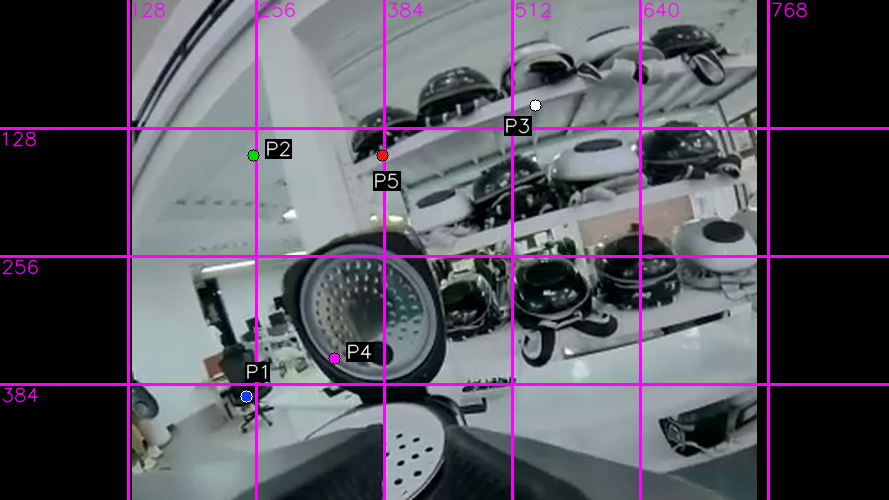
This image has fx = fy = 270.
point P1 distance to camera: 279 cm
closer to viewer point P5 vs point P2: Point P5
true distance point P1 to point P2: 310 cm
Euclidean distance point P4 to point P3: 102 cm
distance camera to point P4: 43 cm
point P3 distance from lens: 94 cm
